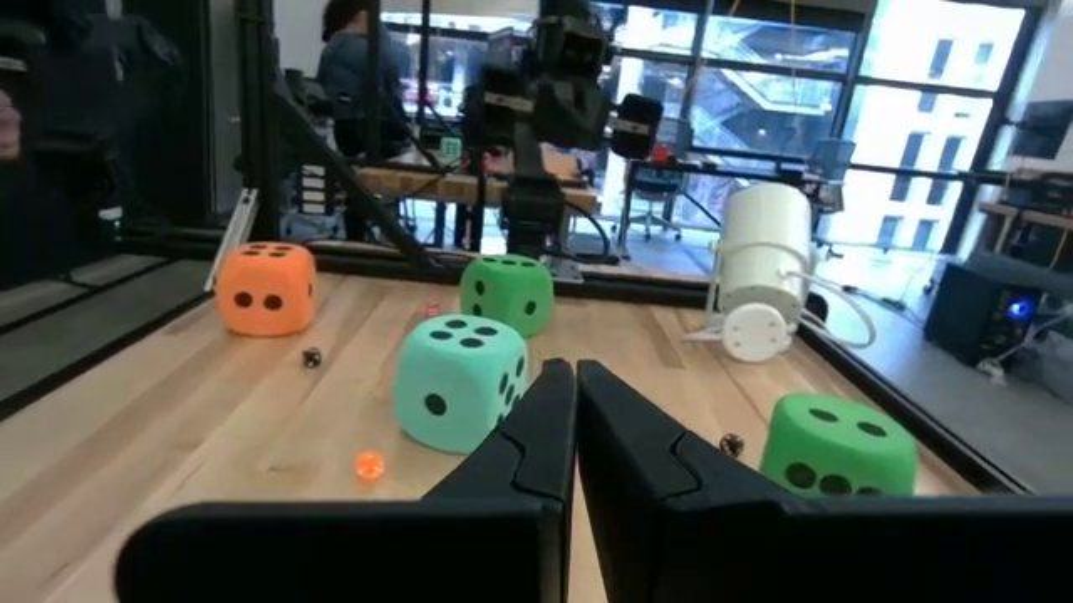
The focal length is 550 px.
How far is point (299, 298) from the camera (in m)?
0.546
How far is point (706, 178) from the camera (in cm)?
405.5
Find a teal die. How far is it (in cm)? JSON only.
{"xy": [460, 386], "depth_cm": 37.6}
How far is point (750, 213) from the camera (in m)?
0.644
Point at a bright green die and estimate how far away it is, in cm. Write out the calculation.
Location: (508, 287)
Opposite edges: (464, 271), (552, 308)
Apparent span = √((552 - 464)² + (308 - 271)²) = 95 px
True span ≈ 10.6 cm
Distance = focal length · true span / apparent span = 550 · 10.6 / 95 = 61.4 cm
